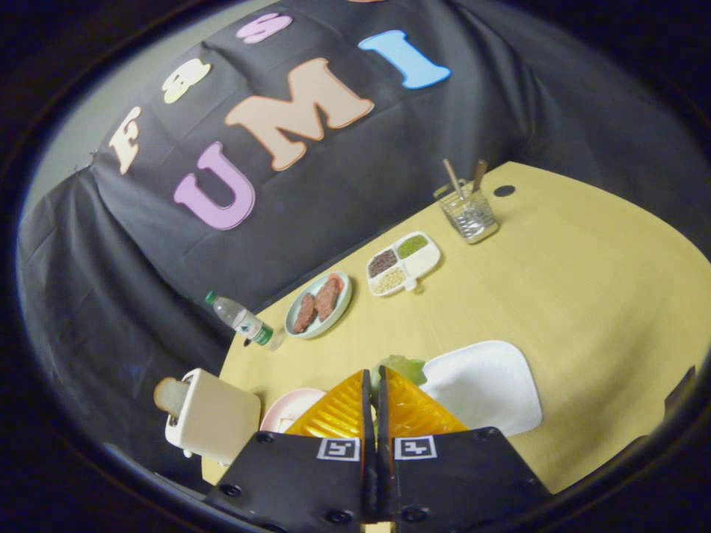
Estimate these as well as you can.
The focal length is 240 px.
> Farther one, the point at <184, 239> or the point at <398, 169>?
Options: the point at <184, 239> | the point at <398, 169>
the point at <184, 239>
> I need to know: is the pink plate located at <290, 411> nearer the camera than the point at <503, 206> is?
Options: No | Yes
Yes
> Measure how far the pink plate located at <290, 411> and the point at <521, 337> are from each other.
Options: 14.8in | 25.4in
14.8in
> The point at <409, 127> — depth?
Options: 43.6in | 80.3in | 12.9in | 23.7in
23.7in
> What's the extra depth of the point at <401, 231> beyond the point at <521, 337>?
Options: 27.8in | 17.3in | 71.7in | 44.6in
17.3in
